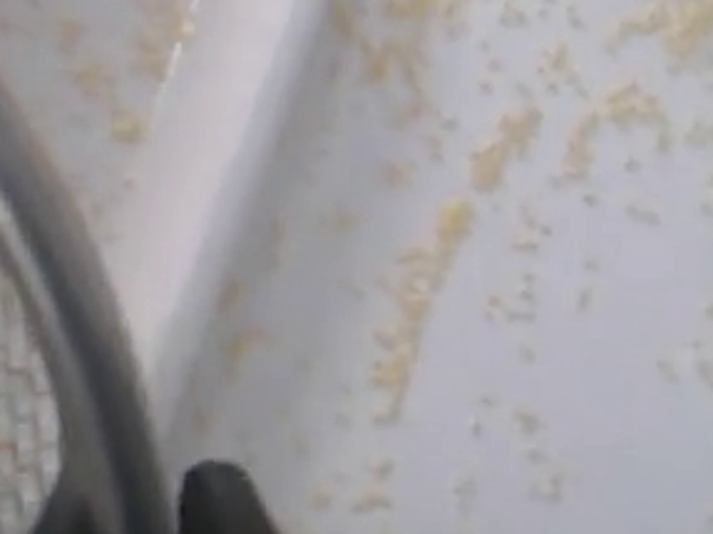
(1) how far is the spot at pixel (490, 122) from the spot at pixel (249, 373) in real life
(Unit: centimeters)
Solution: 5.6
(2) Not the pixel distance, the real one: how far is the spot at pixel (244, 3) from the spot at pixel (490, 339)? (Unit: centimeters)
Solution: 6.7
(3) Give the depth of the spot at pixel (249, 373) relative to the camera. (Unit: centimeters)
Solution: 19.9
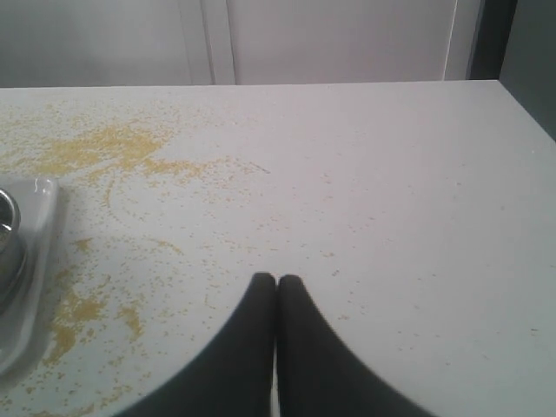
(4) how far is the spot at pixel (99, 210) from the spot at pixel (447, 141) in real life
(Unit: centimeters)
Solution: 42.2
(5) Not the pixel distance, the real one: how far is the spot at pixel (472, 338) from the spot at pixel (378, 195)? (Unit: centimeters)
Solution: 17.9
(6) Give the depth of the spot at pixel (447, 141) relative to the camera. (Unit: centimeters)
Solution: 54.4
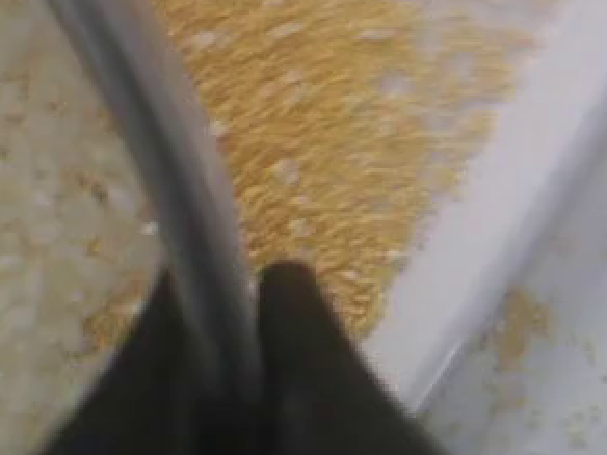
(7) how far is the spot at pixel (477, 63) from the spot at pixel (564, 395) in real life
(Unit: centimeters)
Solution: 7.6
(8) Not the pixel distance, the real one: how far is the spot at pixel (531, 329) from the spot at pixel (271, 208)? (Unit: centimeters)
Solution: 6.4
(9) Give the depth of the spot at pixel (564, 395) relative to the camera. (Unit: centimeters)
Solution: 23.6
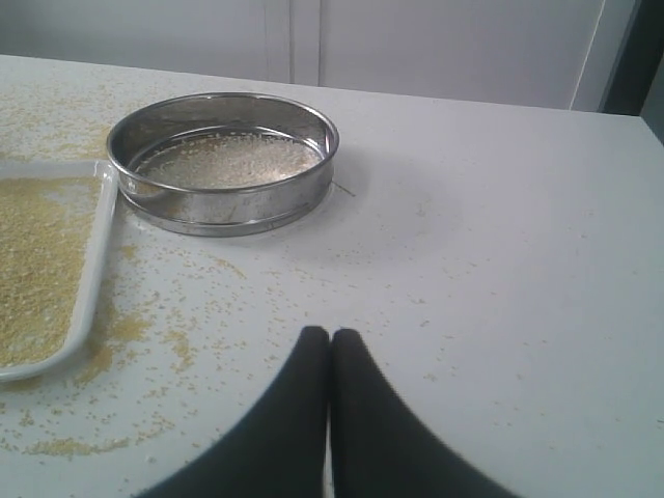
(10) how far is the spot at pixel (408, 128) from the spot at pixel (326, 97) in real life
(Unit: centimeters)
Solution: 13.6
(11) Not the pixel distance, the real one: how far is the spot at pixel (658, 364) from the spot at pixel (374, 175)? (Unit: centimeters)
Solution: 29.4
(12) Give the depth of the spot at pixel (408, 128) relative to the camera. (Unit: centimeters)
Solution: 62.6
